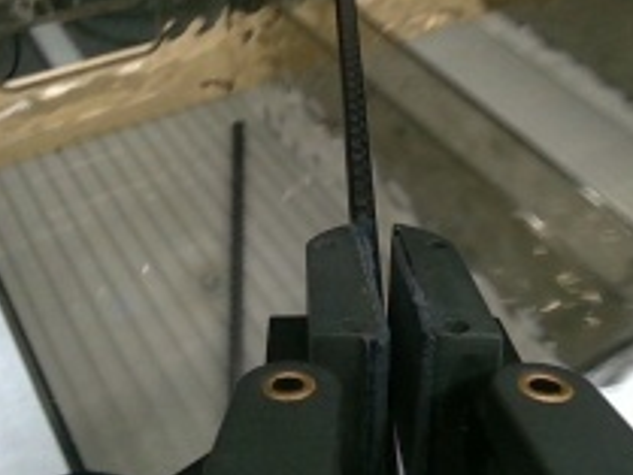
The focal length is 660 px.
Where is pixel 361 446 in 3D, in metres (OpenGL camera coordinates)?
(0.005, -0.025, -0.078)

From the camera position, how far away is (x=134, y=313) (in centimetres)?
27.0

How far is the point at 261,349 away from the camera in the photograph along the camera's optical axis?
26.3 centimetres

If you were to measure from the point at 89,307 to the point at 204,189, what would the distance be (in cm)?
8.1

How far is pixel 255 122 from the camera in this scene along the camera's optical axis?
354mm

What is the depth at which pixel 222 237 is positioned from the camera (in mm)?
299

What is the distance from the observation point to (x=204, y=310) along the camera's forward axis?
10.76 inches

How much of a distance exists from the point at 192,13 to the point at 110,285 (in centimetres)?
14.8

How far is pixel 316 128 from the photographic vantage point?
1.007ft

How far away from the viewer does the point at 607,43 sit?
37.8 centimetres

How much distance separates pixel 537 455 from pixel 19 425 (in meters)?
0.222

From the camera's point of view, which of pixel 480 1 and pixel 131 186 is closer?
pixel 131 186

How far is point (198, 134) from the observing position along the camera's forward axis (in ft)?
1.131

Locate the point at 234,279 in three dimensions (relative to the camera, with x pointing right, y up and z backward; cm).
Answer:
(-3.5, -1.8, -28.4)

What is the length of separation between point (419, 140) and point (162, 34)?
0.159 meters

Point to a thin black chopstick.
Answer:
(352, 104)

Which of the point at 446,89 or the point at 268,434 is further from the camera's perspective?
the point at 446,89

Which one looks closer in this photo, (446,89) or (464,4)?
(446,89)
